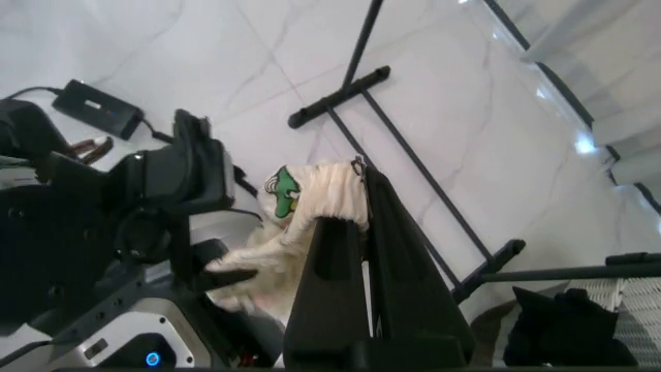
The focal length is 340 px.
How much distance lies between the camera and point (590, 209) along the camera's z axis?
1170 mm

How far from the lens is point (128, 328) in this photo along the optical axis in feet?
1.362

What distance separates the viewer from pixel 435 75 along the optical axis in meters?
1.209

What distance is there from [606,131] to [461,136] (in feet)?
1.748

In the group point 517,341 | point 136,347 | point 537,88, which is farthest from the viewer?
point 537,88

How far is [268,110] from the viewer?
1.056 metres

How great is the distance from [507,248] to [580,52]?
75.9cm

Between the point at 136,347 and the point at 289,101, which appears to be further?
the point at 289,101

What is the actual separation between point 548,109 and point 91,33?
1596 millimetres

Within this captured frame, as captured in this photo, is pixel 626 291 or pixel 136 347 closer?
pixel 136 347

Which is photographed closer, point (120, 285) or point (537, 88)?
point (120, 285)

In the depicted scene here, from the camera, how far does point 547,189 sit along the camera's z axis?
1.162m

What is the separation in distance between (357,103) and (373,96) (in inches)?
2.57

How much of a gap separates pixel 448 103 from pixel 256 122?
2.214ft

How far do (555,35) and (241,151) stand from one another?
114.7cm

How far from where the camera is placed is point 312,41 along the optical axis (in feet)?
3.787

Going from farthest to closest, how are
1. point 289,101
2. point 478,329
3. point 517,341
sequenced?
1. point 289,101
2. point 478,329
3. point 517,341

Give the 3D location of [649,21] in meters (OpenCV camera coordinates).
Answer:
(0.963, -0.499, 0.988)

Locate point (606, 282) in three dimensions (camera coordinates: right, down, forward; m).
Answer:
(0.522, 0.178, 0.616)

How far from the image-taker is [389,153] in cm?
109.3

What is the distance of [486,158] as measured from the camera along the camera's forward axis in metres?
1.154

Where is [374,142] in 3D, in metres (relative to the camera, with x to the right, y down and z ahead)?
(0.151, -0.148, 1.094)

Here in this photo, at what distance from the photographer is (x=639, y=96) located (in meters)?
1.094
